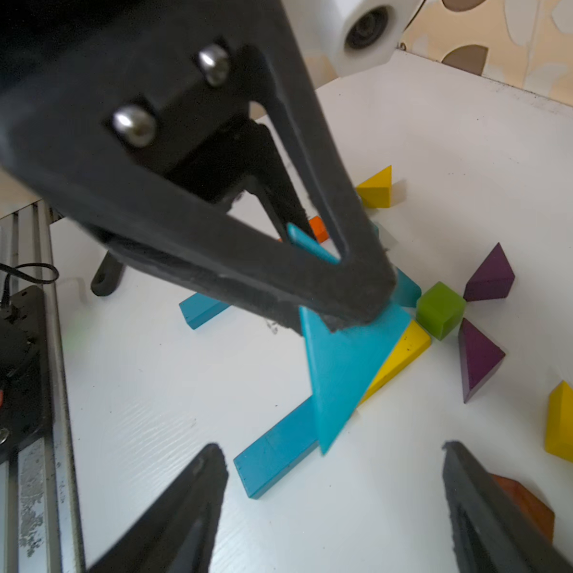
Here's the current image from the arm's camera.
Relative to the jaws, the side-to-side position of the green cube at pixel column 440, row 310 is nine centimetres to the right.
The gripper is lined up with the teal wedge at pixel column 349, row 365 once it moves one centimetre to the right and three centimetres up.
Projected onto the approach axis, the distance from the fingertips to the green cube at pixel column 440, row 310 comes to seventeen centimetres.
